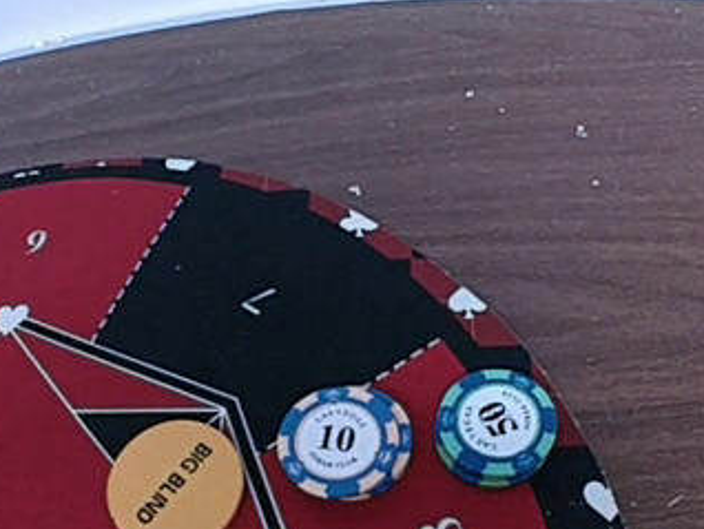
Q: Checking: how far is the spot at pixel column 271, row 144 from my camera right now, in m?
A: 0.355 metres
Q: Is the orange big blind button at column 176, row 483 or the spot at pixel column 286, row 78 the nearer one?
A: the orange big blind button at column 176, row 483
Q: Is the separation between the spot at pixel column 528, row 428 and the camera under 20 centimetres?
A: no
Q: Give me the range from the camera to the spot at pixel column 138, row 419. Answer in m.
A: 0.262 metres
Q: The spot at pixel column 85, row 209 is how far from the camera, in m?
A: 0.336 metres
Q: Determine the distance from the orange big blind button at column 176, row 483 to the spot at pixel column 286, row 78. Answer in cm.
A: 22.8 centimetres
